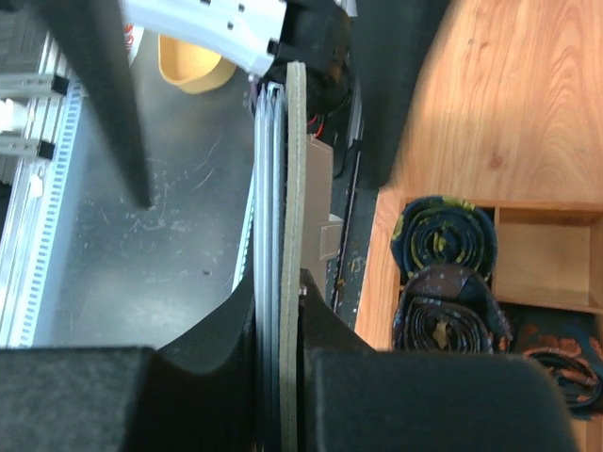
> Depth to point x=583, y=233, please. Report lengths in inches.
Approx. 14.7 inches.
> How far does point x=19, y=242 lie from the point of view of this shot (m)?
Approx. 0.658 meters.
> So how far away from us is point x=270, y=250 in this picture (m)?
Approx. 0.097 meters.
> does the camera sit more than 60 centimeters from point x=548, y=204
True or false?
False.
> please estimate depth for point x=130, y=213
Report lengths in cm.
Approx. 58.0 centimeters.
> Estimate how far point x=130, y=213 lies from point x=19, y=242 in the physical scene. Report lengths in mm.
Approx. 236 millimeters.
